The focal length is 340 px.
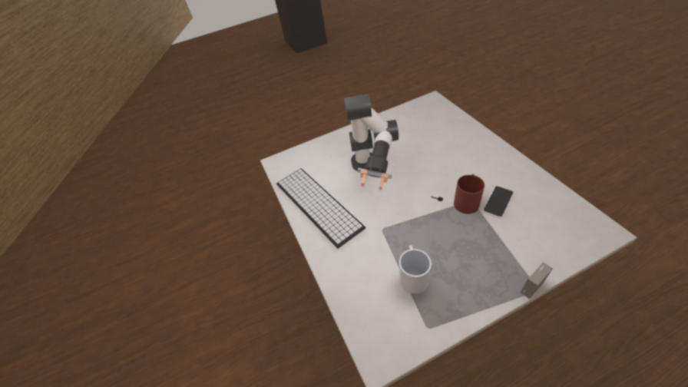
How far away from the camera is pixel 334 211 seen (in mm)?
1279

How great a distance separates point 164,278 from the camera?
1.967m

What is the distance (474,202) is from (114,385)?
5.988ft

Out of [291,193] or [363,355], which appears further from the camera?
[291,193]

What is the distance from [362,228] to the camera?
3.983 feet

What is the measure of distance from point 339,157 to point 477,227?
64.9cm

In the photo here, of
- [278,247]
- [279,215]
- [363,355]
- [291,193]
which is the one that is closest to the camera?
[363,355]

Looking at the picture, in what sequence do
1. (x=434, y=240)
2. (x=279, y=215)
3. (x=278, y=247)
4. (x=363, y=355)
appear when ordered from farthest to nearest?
(x=279, y=215)
(x=278, y=247)
(x=434, y=240)
(x=363, y=355)

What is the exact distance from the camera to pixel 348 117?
117.3 centimetres

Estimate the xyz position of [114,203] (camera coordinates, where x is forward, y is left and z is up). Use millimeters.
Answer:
(2451, 1667, -75)

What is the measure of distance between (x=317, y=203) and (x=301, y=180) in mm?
158

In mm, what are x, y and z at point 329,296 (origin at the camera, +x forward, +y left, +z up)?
(1072, 47, -325)

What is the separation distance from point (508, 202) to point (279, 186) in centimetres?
88.3

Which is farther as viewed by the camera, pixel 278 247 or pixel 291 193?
pixel 278 247

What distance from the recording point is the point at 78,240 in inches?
88.68

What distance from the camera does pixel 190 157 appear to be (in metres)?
2.708

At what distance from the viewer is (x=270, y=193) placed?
2322mm

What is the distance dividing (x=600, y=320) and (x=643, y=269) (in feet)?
1.268

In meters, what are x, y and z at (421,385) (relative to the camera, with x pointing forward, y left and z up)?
(1.439, -0.328, -0.818)

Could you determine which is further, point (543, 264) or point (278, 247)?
point (278, 247)

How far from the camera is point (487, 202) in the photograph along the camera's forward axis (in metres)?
1.227

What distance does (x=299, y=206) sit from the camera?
52.05 inches

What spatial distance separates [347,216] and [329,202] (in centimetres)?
10.7
